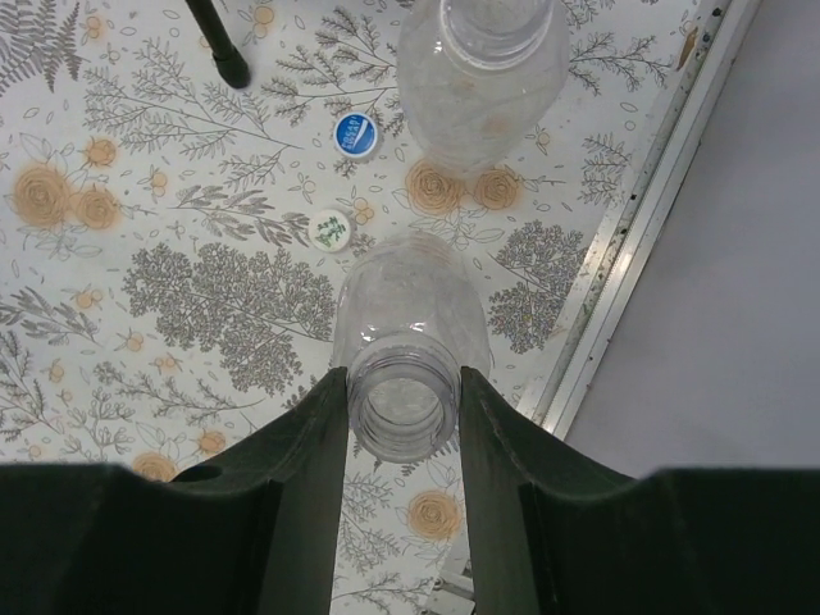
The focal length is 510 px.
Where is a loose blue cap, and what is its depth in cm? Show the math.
Position in the image: (355, 135)
Edge pixels: (356, 113), (356, 158)
Apparent size = 158 − 113 = 45 px
True size ≈ 2.8 cm
Depth = focal length × true size / apparent size = 510 × 2.8 / 45 = 31.7 cm
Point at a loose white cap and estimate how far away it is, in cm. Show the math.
Position in the image: (331, 231)
Edge pixels: (329, 209), (329, 253)
Apparent size = 253 − 209 = 44 px
True size ≈ 2.9 cm
Depth = focal length × true size / apparent size = 510 × 2.9 / 44 = 33.6 cm
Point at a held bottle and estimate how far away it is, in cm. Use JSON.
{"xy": [410, 309], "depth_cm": 15.5}
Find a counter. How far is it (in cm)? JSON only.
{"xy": [117, 295], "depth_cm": 36.2}
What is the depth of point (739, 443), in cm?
21.3
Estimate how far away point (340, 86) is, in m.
0.329
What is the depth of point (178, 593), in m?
0.045
